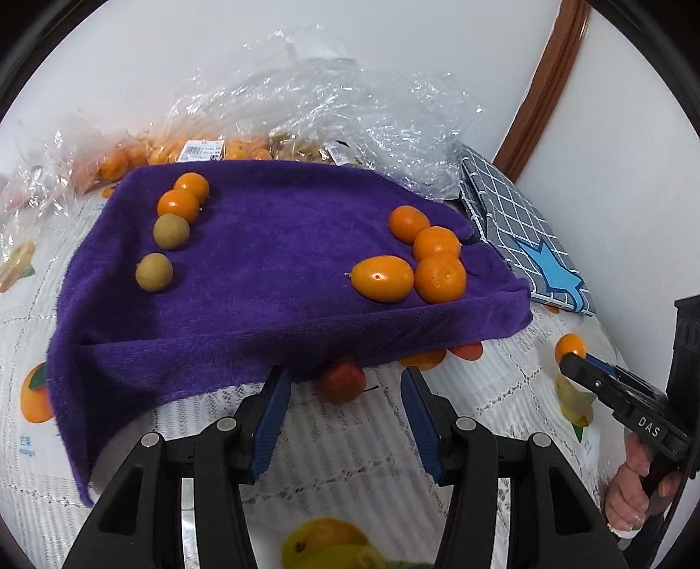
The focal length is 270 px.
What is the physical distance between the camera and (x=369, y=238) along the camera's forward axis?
238 mm

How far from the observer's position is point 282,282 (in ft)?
0.570

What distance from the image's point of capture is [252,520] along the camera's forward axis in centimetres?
8.1

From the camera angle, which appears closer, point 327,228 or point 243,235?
point 243,235

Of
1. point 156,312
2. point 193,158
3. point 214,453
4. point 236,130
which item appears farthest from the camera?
point 236,130

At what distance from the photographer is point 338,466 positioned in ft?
0.363

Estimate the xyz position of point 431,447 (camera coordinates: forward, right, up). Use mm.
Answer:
(73, 27, -45)

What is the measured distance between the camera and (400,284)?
17.2cm

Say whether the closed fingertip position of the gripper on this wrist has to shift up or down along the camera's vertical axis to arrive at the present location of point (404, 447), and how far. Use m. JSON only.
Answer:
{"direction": "down", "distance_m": 0.040}

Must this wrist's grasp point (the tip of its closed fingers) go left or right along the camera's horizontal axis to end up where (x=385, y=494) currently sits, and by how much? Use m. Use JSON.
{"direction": "right", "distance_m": 0.019}

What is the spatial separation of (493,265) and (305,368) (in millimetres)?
201

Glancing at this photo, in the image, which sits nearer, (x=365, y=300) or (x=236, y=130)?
(x=365, y=300)

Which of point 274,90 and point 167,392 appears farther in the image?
point 274,90

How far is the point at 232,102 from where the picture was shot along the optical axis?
26.4 centimetres

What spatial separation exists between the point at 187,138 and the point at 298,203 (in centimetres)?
18.8

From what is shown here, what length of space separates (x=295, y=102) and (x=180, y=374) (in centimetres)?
36.5

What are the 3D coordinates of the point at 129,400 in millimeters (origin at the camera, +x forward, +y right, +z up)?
(86, -98, -44)

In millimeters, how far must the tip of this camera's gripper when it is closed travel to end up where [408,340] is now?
41

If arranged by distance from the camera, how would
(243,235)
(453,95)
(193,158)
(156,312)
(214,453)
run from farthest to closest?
(193,158) > (453,95) > (243,235) > (156,312) > (214,453)

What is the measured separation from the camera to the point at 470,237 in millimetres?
253

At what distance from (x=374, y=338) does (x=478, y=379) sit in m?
0.095

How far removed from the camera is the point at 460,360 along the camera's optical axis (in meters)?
0.177

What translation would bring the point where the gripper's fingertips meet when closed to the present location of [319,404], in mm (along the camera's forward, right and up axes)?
(0, -14, -17)

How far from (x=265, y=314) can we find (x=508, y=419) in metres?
0.176

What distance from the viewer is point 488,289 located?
22.2 cm

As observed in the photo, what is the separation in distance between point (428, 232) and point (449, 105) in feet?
0.604

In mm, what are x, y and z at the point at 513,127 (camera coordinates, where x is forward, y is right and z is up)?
(458, 407, 430)
